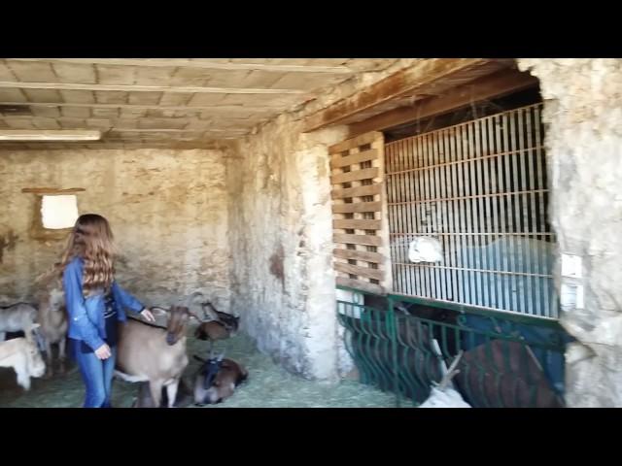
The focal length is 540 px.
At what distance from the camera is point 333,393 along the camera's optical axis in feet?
16.6

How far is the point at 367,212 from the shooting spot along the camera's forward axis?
190 inches

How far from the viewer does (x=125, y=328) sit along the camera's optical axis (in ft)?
15.2

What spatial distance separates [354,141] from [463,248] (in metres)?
1.54

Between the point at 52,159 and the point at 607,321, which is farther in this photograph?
the point at 52,159

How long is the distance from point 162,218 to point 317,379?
4316 mm

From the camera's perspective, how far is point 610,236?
251 cm

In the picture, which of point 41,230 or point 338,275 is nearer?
point 338,275

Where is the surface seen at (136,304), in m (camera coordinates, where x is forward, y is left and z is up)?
(4.36, 1.41, -0.58)

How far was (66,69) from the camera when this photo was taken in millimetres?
3752

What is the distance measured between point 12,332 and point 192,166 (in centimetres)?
349

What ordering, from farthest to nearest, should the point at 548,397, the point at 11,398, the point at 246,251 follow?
the point at 246,251 → the point at 11,398 → the point at 548,397

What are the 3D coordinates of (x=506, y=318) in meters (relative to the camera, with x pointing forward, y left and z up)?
(3.47, -1.26, -0.55)

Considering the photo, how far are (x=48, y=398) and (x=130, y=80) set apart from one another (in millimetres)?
3264

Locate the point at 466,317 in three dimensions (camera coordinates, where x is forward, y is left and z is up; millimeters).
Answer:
(4238, -1222, -666)

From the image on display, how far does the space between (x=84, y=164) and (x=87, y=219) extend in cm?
481

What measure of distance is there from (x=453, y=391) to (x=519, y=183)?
4.85ft

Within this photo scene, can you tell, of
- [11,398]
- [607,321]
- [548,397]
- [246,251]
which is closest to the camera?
[607,321]

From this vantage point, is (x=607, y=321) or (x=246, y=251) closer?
(x=607, y=321)

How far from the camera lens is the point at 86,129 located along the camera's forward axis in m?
6.26

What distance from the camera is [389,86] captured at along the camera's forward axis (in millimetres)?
3828

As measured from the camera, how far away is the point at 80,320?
3629mm

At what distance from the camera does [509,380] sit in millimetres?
3666
